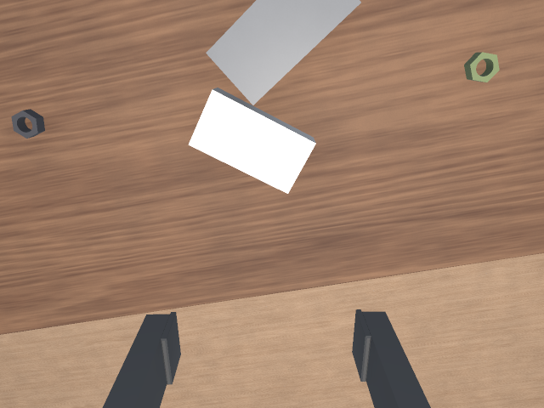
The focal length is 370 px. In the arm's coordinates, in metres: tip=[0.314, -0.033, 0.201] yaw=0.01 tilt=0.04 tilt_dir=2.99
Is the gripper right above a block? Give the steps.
Block: pixel (252, 140)
Going straight down, the gripper lands at: (274, 178)
Gap right in the picture ≈ -0.017 m
Gap up in the picture ≈ 0.037 m
Picture right, in the arm's axes = (cos(yaw), sin(yaw)) = (cos(0.01), sin(0.01)) = (1.000, 0.010)
Picture up, in the arm's axes = (-sin(yaw), cos(yaw)) = (-0.010, 1.000)
Move = gap right × picture right + gap up × picture up = -0.017 × (1.000, 0.010) + 0.037 × (-0.010, 1.000) = (-0.017, 0.037) m
New position = tip + move = (0.314, -0.033) + (-0.017, 0.037) = (0.297, 0.004) m
Distance to move = √((-0.017)² + 0.037²) = 0.041 m
Lined up (within 0.02 m)? 0.041 ≥ 0.02, so no
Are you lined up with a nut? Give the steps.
Nut: pixel (489, 70)
Going straight down, the gripper lands at: (274, 178)
Gap right in the picture ≈ 0.159 m
Gap up in the picture ≈ 0.086 m
Picture right, in the arm's axes = (cos(yaw), sin(yaw)) = (cos(0.01), sin(0.01)) = (1.000, 0.010)
Picture up, in the arm's axes = (-sin(yaw), cos(yaw)) = (-0.010, 1.000)
Move = gap right × picture right + gap up × picture up = 0.159 × (1.000, 0.010) + 0.086 × (-0.010, 1.000) = (0.158, 0.088) m
New position = tip + move = (0.314, -0.033) + (0.158, 0.088) = (0.472, 0.055) m
Distance to move = √(0.158² + 0.088²) = 0.181 m
Lined up (within 0.02 m)? 0.181 ≥ 0.02, so no
